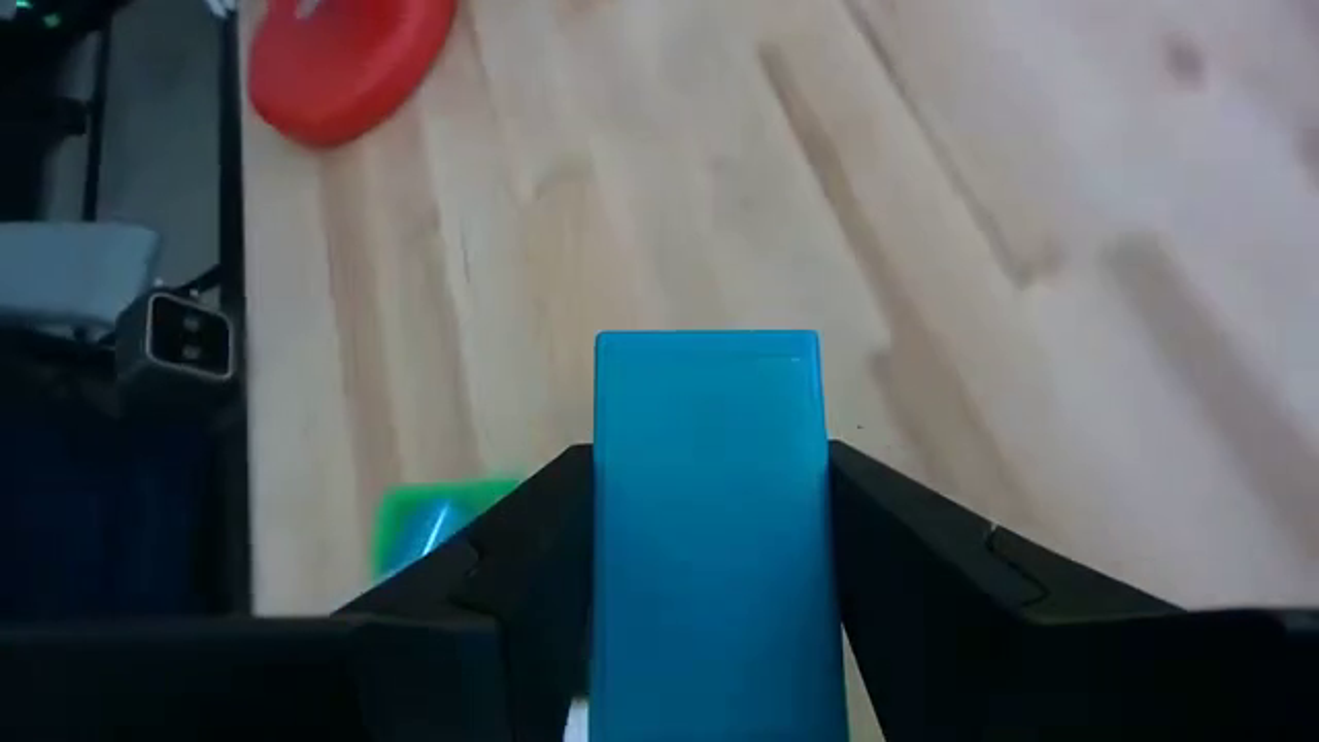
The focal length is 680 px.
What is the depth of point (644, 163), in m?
0.318
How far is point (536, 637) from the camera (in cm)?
7.1
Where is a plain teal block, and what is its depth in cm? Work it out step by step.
Location: (709, 514)
Endpoints: (594, 535), (829, 535)
Span in the image = 829 - 594 = 235 px
True span ≈ 3.2 cm
Depth = focal length × true span / span in the image = 680 × 3.2 / 235 = 9.3 cm
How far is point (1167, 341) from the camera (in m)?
0.223
